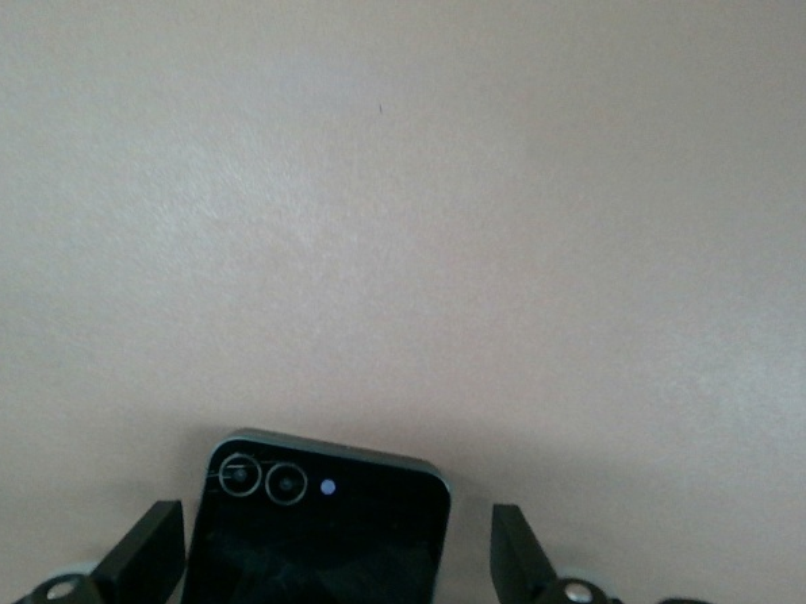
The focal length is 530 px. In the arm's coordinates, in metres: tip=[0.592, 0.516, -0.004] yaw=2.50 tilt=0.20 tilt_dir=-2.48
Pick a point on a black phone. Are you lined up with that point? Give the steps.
Black phone: at (321, 537)
Spot straight below the gripper: (342, 516)
Gap right in the image ≈ -0.006 m
Gap up in the image ≈ -0.002 m
Image right, in the arm's axes = (cos(yaw), sin(yaw)) = (cos(2.50), sin(2.50)) = (-0.801, 0.598)
Image up, in the arm's axes = (-sin(yaw), cos(yaw)) = (-0.598, -0.801)
Move = gap right × image right + gap up × image up = -0.006 × (-0.801, 0.598) + (-0.002) × (-0.598, -0.801) = (0.006, -0.002) m
New position = tip + move = (0.592, 0.516) + (0.006, -0.002) = (0.598, 0.514) m
Length of the move = √(0.006² + (-0.002)²) = 0.006 m
Lined up (within 0.02 m)? 0.006 < 0.02, so yes
